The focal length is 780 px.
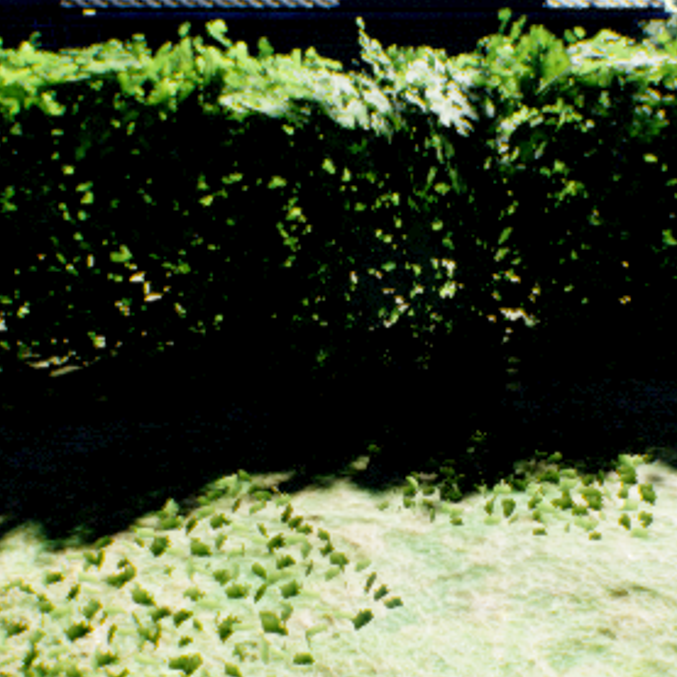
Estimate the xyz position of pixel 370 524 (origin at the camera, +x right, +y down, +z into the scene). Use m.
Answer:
(0.17, 0.96, 3.91)

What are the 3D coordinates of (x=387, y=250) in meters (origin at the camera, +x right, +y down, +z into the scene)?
(0.40, -0.63, 6.02)

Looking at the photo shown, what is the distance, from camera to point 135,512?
13.9 feet

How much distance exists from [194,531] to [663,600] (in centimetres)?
228

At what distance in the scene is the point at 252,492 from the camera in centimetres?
400

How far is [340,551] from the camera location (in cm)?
368

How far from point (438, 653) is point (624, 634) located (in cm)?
75

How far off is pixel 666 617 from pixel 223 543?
2011 mm

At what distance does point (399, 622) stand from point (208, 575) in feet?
3.01

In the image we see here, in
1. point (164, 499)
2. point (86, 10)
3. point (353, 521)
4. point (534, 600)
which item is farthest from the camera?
point (86, 10)

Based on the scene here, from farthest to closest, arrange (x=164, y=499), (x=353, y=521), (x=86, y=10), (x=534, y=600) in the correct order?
(x=86, y=10), (x=164, y=499), (x=353, y=521), (x=534, y=600)

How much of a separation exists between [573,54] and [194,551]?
452cm

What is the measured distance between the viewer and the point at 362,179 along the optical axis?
7000 millimetres

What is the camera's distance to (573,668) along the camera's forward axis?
2749mm

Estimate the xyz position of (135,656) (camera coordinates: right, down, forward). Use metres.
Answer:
(-0.79, 1.27, 3.06)

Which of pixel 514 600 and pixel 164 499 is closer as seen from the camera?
pixel 514 600

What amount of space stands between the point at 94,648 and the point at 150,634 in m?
0.26

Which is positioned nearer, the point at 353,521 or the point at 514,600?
the point at 514,600

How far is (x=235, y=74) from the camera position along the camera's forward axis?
17.9ft

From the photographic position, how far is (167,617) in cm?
333

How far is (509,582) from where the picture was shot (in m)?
3.32

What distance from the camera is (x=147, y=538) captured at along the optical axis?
3.94m

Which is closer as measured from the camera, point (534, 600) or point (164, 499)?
point (534, 600)
